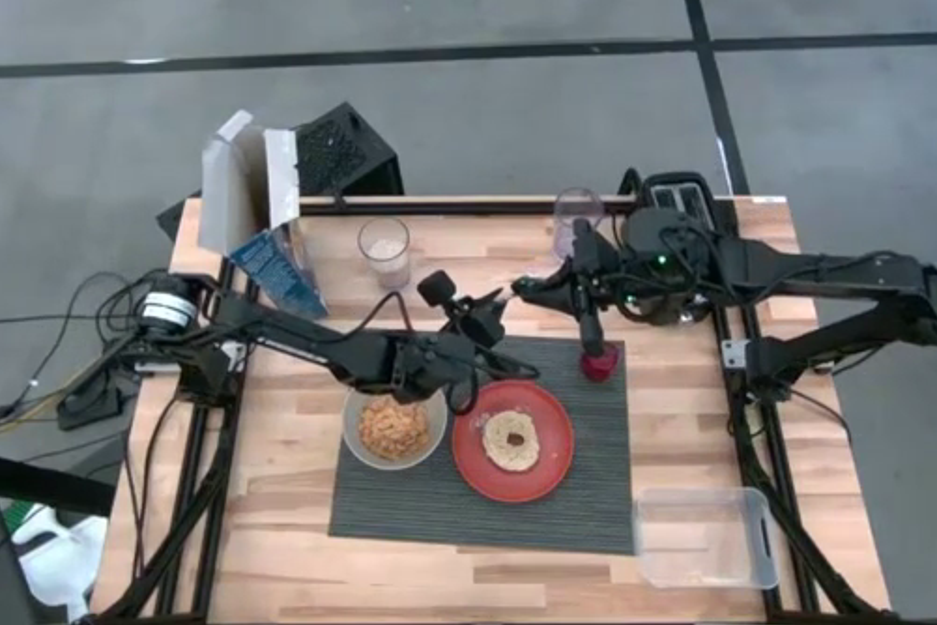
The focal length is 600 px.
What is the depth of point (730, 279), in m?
0.665
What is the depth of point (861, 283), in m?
0.653
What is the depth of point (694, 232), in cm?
62.4
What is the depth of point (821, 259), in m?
0.672
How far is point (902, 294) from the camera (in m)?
0.644
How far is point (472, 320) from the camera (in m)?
0.771
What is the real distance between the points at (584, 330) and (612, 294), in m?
0.067
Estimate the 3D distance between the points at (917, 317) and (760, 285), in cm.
18.4
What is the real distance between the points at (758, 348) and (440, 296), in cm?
50.0
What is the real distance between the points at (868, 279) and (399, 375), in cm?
54.9
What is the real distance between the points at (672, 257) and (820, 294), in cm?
19.0
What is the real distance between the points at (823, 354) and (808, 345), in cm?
2.6
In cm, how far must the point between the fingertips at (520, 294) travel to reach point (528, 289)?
1.3
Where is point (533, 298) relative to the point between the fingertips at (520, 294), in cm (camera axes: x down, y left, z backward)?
0.5, -1.5, 1.8
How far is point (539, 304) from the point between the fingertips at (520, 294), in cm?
2.8
